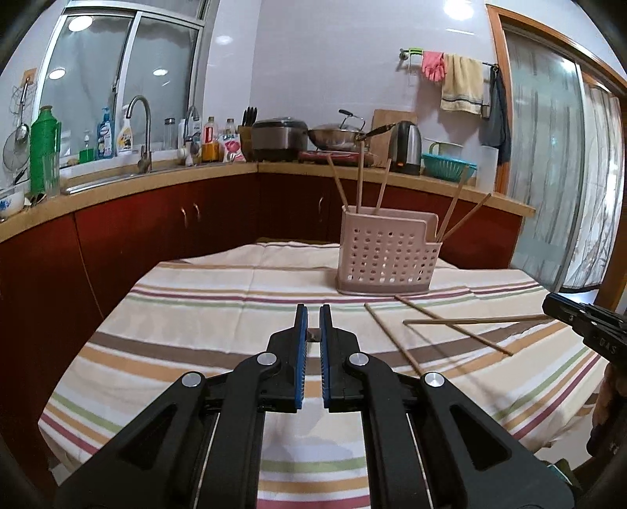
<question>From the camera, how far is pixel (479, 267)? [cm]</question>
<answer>72.7 centimeters</answer>
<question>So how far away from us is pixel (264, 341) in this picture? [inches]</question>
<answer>11.9 inches</answer>
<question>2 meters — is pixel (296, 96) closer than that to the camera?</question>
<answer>Yes</answer>
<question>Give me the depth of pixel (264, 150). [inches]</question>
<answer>43.3 inches</answer>
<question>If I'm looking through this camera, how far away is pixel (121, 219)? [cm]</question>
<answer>50.9 centimeters</answer>
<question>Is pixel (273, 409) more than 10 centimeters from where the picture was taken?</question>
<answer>No</answer>
